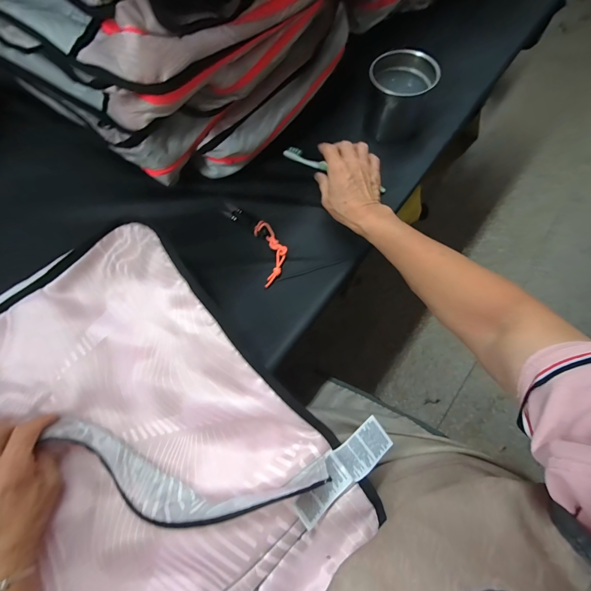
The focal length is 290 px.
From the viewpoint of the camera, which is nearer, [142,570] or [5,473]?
[5,473]

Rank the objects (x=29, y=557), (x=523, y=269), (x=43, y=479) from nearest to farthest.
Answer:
(x=29, y=557), (x=43, y=479), (x=523, y=269)

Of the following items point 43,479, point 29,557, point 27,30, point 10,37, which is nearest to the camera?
point 29,557

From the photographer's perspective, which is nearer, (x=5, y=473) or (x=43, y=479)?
(x=5, y=473)

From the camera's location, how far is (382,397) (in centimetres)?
110.4

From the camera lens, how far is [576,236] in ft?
4.154

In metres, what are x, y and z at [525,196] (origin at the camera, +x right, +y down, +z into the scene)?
(1.097, -0.471, 1.389)

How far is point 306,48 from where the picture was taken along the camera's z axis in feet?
1.497

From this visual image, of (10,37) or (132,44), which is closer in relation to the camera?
(132,44)

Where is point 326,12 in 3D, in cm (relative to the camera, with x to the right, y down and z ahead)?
(4.7, -43.2, 44.5)

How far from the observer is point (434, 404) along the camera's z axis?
107.2 centimetres

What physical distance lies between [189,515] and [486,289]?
38.3 centimetres

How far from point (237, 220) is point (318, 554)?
0.444 metres

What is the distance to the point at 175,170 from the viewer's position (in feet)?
1.481

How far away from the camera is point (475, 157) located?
129.6 cm

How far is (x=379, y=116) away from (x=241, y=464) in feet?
1.860

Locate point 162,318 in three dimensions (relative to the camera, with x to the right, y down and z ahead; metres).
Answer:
(-0.157, 0.027, 0.345)

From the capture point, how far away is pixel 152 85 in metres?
0.315

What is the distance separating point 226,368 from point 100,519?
0.671ft

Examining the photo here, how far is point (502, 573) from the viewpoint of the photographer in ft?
0.563

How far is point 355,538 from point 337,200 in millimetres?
402

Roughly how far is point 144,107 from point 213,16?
12.7 centimetres

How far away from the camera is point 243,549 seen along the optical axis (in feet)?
0.963
